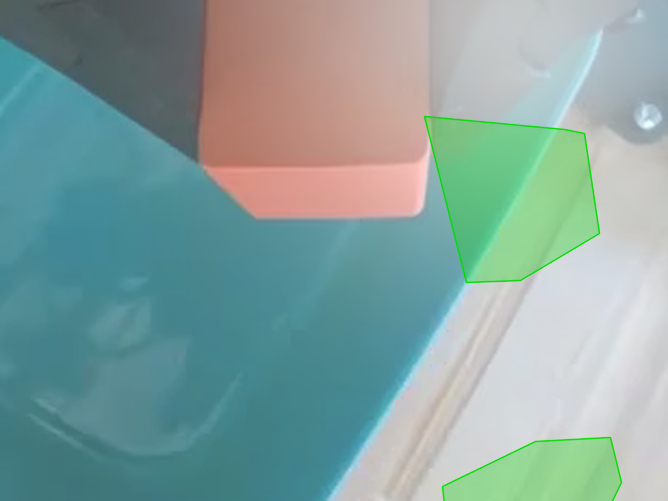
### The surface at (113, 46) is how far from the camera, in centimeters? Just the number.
7.2

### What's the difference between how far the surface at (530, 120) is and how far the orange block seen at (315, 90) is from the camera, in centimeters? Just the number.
8.1

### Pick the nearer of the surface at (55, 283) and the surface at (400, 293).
surface at (400, 293)

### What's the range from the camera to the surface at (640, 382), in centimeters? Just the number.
25.4

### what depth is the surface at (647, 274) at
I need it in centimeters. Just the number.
26.0

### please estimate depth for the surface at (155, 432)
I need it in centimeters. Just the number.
22.0

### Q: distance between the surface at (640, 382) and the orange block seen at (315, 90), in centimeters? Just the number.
21.5

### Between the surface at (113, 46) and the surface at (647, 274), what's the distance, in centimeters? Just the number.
23.7

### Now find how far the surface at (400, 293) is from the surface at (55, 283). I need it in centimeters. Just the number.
10.8

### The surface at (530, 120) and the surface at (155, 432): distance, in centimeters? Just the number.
14.4

